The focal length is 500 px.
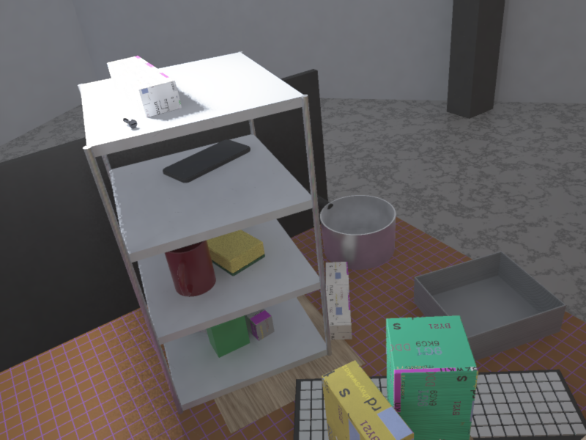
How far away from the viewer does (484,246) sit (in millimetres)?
2269

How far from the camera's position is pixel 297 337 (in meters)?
0.94

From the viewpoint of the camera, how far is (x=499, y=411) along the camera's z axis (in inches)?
29.96

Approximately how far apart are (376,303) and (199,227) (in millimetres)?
459

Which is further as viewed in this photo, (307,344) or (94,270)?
(94,270)

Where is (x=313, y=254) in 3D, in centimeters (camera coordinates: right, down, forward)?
(4.7, 8.2, 117.7)

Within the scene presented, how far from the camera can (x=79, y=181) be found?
1.11 m

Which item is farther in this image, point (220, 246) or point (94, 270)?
point (94, 270)

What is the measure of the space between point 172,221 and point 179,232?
1.34 inches

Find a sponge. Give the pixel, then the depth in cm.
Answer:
(235,251), 86.3 cm

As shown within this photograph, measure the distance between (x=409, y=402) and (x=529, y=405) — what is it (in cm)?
40.9

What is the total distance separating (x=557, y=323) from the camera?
2.906 feet

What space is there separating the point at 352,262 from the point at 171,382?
18.71 inches

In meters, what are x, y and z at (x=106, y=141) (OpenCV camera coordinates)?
(-0.221, -0.092, 0.592)

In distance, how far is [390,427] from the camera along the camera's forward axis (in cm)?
42.9

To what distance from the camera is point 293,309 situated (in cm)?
100.3

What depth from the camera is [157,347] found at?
29.74 inches

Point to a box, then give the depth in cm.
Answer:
(431, 376), 44.3 cm

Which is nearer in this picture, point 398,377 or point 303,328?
point 398,377

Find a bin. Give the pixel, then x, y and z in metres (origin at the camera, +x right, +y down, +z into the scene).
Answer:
[491, 303], at (0.387, 0.162, 0.976)
